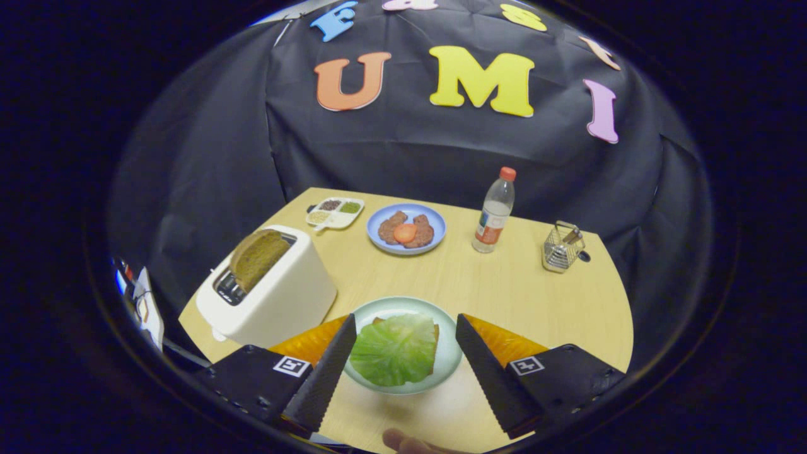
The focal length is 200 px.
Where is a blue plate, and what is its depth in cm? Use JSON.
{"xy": [413, 210], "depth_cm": 59.3}
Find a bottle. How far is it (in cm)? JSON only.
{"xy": [500, 199], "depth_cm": 37.8}
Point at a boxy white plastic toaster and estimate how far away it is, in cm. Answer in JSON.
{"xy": [265, 316], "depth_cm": 17.7}
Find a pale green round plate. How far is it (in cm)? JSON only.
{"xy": [391, 306], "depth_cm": 33.6}
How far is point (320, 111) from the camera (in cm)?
60.3
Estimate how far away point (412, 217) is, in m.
0.575
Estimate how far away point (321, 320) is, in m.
0.305
